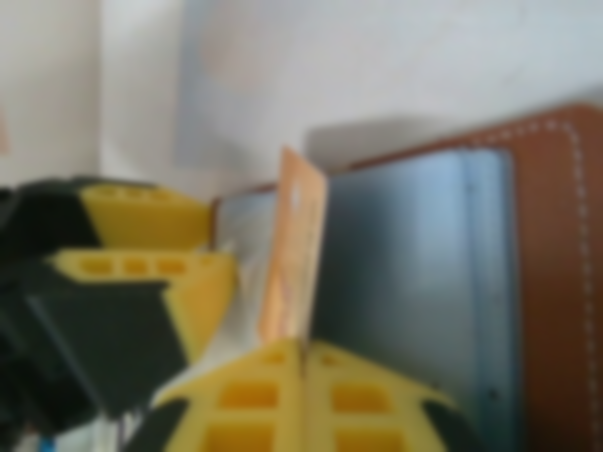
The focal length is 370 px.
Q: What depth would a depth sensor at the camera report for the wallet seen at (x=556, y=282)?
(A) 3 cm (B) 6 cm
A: (B)
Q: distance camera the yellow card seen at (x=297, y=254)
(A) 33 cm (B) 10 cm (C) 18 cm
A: (B)
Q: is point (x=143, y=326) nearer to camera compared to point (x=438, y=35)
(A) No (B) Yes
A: (A)
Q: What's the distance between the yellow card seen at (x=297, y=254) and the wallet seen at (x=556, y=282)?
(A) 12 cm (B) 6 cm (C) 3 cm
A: (B)
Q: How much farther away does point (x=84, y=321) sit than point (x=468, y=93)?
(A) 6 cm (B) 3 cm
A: (B)
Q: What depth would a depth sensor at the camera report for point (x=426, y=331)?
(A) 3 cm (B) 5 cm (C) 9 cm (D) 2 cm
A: (C)
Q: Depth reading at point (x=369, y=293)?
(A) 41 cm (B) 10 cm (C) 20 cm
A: (B)
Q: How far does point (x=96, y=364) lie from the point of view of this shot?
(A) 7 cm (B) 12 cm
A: (B)
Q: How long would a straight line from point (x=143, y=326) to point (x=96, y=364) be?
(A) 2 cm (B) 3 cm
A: (A)
